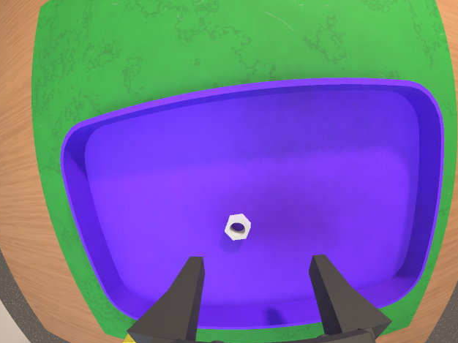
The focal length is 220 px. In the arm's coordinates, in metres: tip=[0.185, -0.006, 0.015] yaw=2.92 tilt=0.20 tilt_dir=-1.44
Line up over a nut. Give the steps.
Nut: at (235, 232)
Where the gripper would land: (258, 232)
Gap right in the picture ≈ -0.017 m
Gap up in the picture ≈ 0.001 m
Picture right, in the arm's axes = (cos(yaw), sin(yaw)) = (cos(2.92), sin(2.92)) = (-0.976, 0.220)
Picture up, in the arm's axes = (-sin(yaw), cos(yaw)) = (-0.220, -0.976)
Move = gap right · picture right + gap up · picture up = -0.017 · (-0.976, 0.220) + 0.001 · (-0.220, -0.976) = (0.016, -0.005) m
Target = tip + move = (0.185, -0.006) + (0.016, -0.005) = (0.201, -0.011) m
Distance to move = √(0.016² + (-0.005)²) = 0.017 m
Lined up before the move (within 0.02 m)? 0.017 < 0.02, so yes
